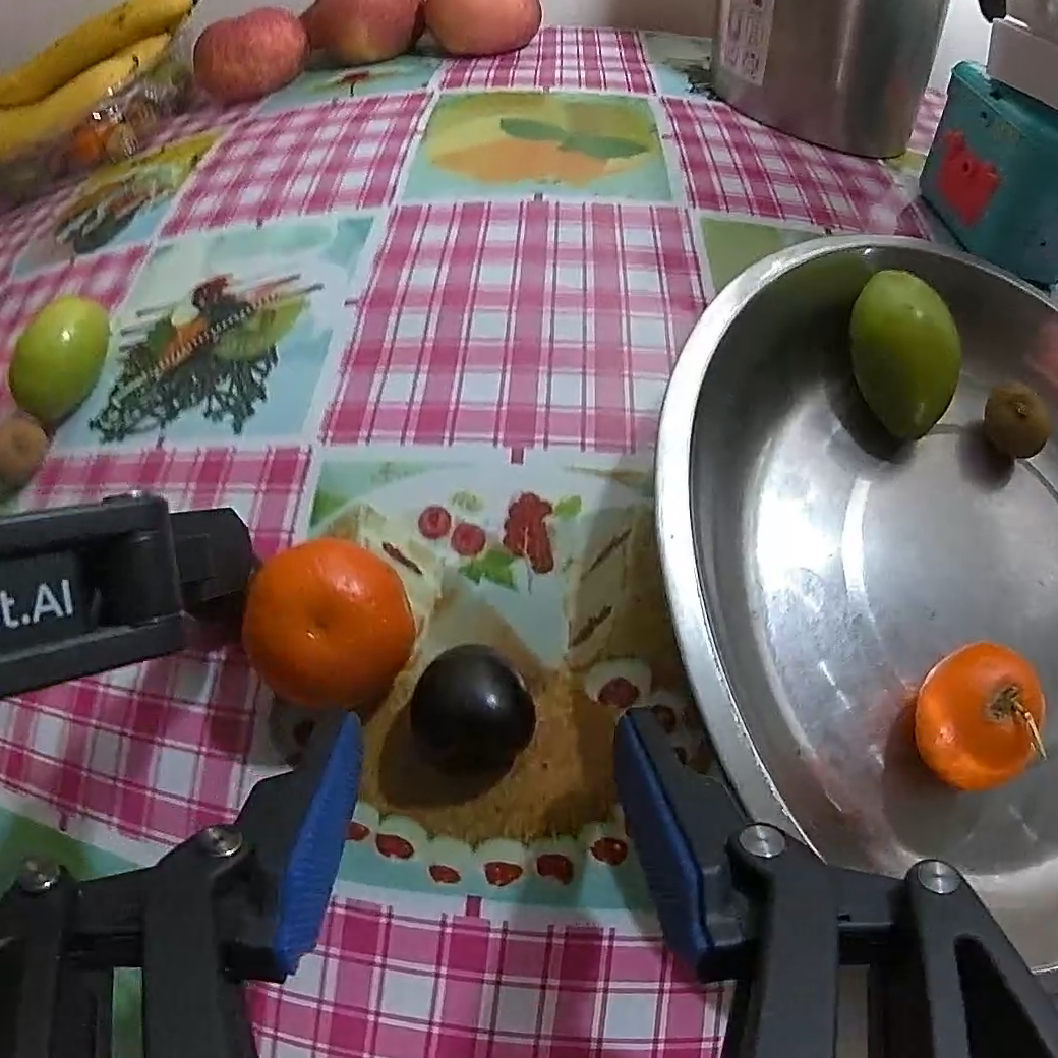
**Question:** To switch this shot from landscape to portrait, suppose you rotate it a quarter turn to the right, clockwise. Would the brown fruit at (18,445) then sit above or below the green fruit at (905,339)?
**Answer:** above

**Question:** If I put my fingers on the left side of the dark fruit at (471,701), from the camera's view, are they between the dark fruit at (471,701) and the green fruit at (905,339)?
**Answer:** no

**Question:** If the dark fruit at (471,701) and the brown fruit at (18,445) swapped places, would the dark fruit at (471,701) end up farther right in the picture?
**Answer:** no

